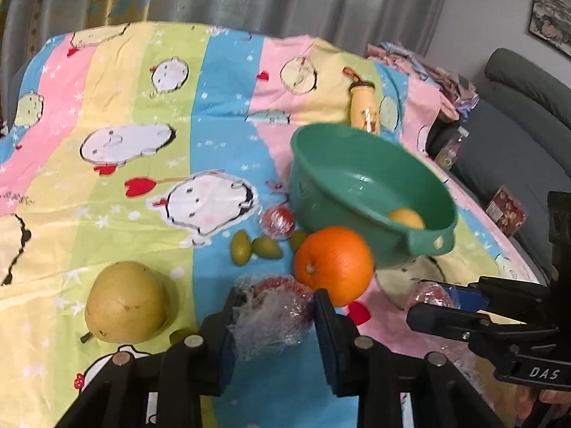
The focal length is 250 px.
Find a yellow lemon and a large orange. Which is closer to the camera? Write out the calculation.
Yellow lemon: pixel (409, 218), depth ~ 24.0 cm
Large orange: pixel (333, 259), depth ~ 17.1 cm
Compare the depths: 17.1 < 24.0
Closer: large orange
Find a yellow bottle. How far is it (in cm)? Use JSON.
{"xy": [365, 114], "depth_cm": 49.3}
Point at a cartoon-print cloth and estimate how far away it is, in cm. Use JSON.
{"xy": [147, 141], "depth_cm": 32.8}
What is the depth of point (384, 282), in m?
0.23
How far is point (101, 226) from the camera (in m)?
0.20
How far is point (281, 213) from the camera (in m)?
0.23
